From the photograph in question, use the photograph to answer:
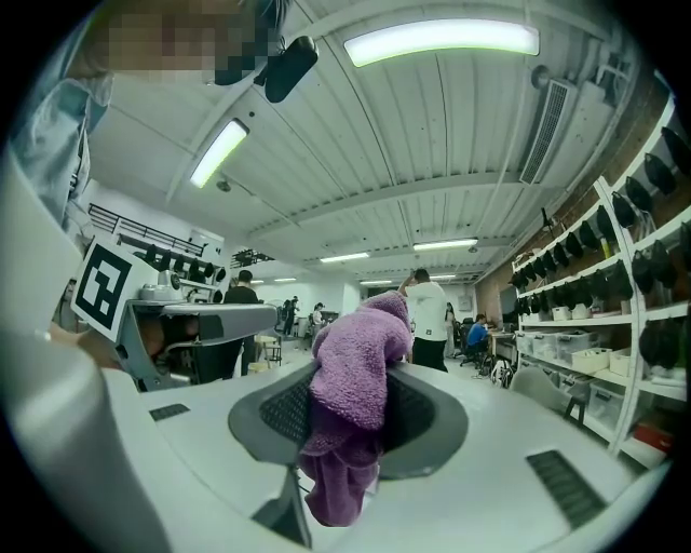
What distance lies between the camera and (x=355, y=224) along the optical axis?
3177 mm

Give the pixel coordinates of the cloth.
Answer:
(351, 378)

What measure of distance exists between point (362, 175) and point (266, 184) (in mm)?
1437

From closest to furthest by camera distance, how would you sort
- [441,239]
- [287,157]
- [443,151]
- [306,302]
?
[443,151] < [287,157] < [441,239] < [306,302]

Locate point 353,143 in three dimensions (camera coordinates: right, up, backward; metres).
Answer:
(0.048, 1.547, -1.507)

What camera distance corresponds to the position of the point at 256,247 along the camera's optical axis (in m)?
3.832

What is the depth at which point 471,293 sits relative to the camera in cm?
466.7

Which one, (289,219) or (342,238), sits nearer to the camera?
(289,219)

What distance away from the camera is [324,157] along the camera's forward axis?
170.3cm

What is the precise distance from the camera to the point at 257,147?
1.475 m

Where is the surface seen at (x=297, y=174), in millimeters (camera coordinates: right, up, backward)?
(-717, 1475, -1964)

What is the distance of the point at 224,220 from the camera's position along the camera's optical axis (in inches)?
117.02

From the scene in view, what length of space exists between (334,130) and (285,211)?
1.797 metres

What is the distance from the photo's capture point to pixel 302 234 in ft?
11.957

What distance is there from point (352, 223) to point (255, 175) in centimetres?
190.5

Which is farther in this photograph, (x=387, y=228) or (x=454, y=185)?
(x=387, y=228)

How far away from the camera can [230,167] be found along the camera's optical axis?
67.03 inches

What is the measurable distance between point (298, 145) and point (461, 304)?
19.169ft
